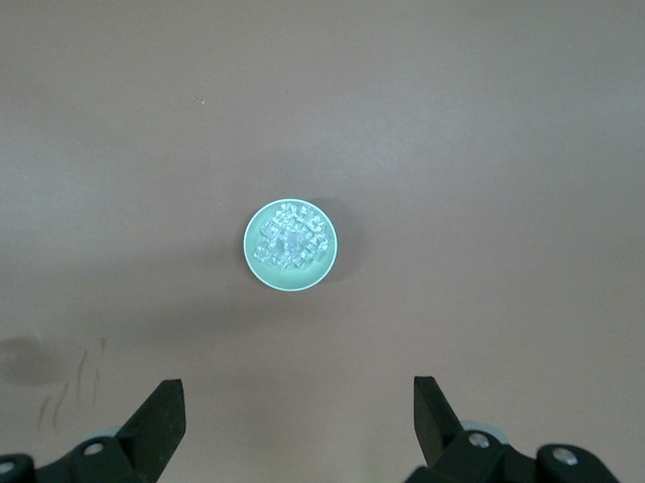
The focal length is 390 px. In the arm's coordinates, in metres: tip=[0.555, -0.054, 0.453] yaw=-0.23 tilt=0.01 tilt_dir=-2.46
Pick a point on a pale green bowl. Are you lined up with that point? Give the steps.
Pale green bowl: at (289, 281)
Going straight down, the gripper lands at: (316, 247)
Error right in the image ~ -0.041 m
Error up in the image ~ -0.050 m
Image right, in the arm's axes = (cos(yaw), sin(yaw)) = (cos(-0.23), sin(-0.23)) = (0.974, -0.228)
Image up, in the arm's axes = (-sin(yaw), cos(yaw)) = (0.228, 0.974)
Move = error right * image right + error up * image up = -0.041 * (0.974, -0.228) + (-0.050) * (0.228, 0.974) = (-0.051, -0.039) m
New position = tip + move = (0.555, -0.054) + (-0.051, -0.039) = (0.504, -0.093) m
Length of the move = sqrt((-0.051)**2 + (-0.039)**2) = 0.064 m
Lined up (within 0.02 m)? 0.064 >= 0.02, so no
